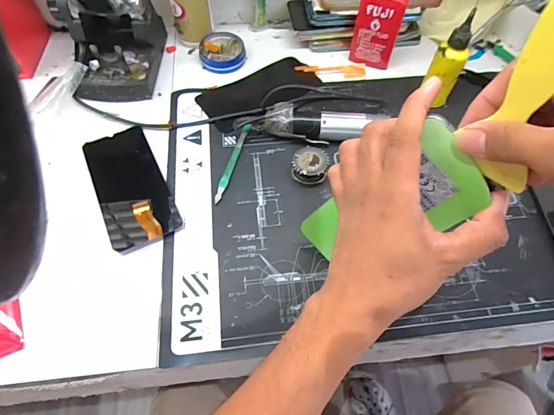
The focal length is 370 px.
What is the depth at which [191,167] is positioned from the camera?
1.394ft

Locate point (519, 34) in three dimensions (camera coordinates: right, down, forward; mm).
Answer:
(341, -243, 521)

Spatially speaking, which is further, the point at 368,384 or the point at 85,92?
the point at 368,384

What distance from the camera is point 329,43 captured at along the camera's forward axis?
52.6 cm

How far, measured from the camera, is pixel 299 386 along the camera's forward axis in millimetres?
255

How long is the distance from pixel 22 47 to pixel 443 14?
0.583 meters

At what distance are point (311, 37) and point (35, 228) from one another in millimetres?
500

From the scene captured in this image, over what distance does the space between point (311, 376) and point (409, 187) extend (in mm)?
144

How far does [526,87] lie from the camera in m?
0.206

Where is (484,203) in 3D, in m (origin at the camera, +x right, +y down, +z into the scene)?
(0.136, -0.003, 0.243)

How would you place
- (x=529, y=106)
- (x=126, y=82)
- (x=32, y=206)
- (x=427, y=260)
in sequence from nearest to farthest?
1. (x=32, y=206)
2. (x=529, y=106)
3. (x=427, y=260)
4. (x=126, y=82)

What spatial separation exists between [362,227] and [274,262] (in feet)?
0.444

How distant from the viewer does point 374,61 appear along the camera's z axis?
20.09 inches

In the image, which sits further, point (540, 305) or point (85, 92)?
point (85, 92)

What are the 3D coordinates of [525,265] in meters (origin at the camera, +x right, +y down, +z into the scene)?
(0.248, 0.058, 0.370)

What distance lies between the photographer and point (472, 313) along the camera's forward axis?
34.9cm

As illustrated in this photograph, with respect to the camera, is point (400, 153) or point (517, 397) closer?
point (400, 153)

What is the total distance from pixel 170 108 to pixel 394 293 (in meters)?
0.366

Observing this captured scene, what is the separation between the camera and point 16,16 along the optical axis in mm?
474

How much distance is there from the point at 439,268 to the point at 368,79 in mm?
347

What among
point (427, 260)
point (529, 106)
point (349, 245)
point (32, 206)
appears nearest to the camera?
point (32, 206)

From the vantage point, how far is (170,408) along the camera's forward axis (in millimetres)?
541

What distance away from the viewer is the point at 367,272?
0.818 ft
